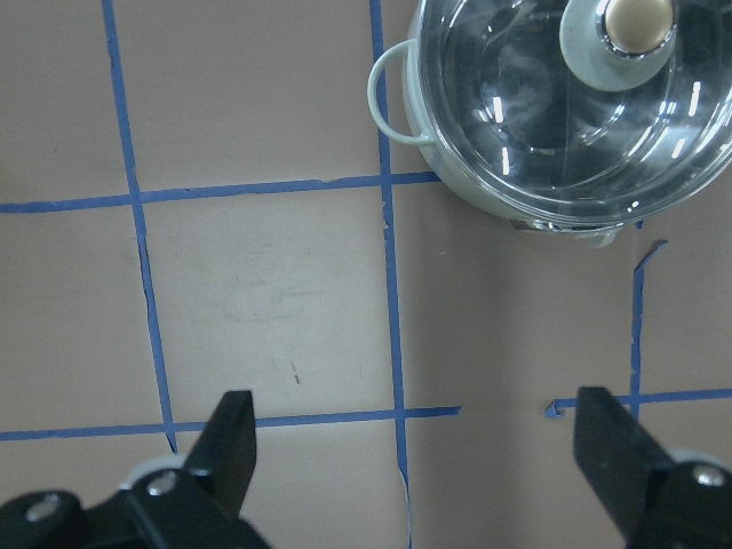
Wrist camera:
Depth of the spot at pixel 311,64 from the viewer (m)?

Roughly 0.481 metres

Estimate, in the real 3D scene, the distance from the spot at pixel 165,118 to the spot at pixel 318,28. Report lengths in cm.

Roughly 16.2 centimetres

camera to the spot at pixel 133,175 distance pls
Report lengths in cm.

Roughly 50.0 centimetres

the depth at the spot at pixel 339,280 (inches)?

Roughly 20.4 inches

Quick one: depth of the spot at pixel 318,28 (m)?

Roughly 0.475 metres

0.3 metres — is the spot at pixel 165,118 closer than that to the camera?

No

